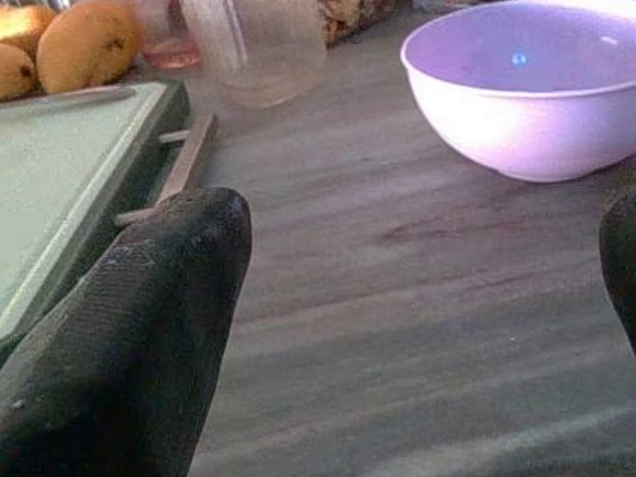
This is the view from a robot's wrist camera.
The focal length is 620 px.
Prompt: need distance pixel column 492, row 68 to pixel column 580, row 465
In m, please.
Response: Looks like 0.217 m.

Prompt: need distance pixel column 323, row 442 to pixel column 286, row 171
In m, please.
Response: Looks like 0.175 m.

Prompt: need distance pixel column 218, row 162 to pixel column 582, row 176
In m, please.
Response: Looks like 0.201 m.

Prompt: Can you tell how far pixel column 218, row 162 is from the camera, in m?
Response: Around 0.356 m.

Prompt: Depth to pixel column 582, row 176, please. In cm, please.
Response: Close to 27.0 cm.

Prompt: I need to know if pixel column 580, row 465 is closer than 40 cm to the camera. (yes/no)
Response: Yes.

